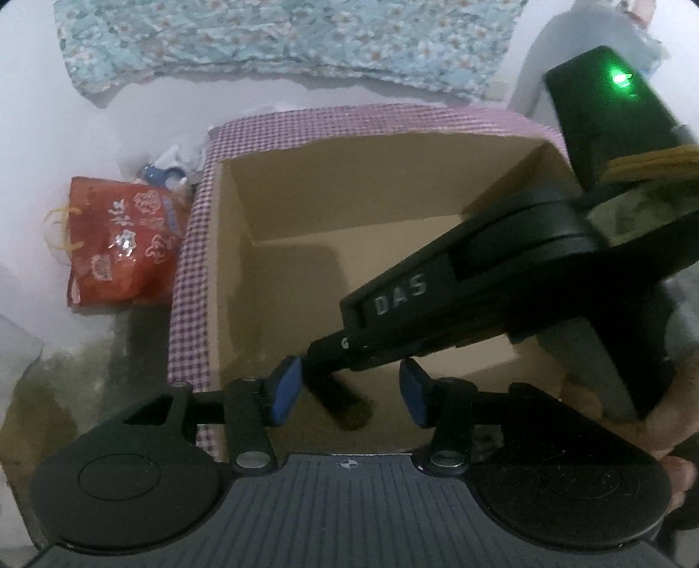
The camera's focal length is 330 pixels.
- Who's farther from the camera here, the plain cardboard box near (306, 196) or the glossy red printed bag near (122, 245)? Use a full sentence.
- Measured from the camera, the farther of the plain cardboard box near (306, 196) and the glossy red printed bag near (122, 245) is the glossy red printed bag.
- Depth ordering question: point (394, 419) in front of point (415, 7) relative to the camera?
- Yep.
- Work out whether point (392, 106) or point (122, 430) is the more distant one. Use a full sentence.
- Between point (392, 106) and point (122, 430), the object deeper in the scene is point (392, 106).
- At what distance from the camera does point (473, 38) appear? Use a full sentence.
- The estimated depth of point (473, 38) from the camera is 673 millimetres.
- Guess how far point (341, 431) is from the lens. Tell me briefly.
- Looking through the camera, point (341, 431) is about 233 millimetres away.
